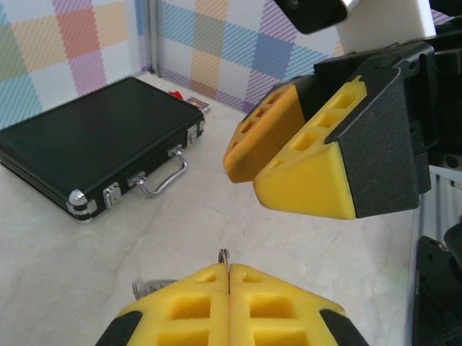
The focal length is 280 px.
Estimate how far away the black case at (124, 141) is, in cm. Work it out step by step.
Actual size ≈ 30.7 cm
Endpoints: (27, 182), (200, 111)
Size in pixels = √((200 - 27)² + (182 - 111)²) = 187 px
Distance from the camera = focal length × actual size / size in pixels = 280 × 30.7 / 187 = 46.0 cm
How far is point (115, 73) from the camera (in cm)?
73.6
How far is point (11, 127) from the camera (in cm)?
44.0
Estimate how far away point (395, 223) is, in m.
0.500
